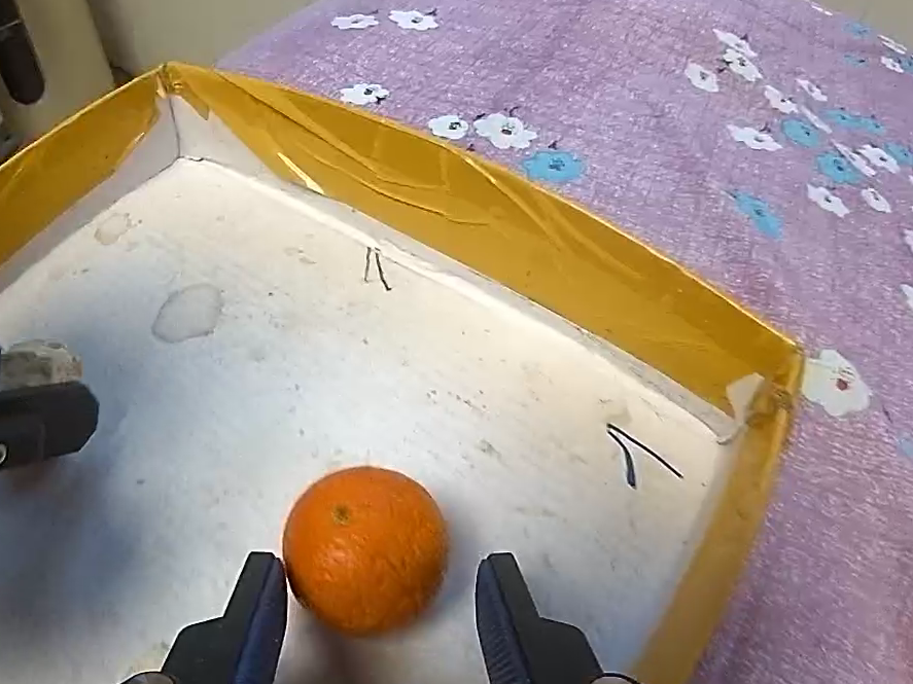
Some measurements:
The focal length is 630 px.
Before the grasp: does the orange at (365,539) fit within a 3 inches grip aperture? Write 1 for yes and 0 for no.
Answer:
1
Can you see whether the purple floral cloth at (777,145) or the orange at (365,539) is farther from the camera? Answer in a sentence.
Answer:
Of the pair the purple floral cloth at (777,145) and the orange at (365,539), the one farther out is the purple floral cloth.
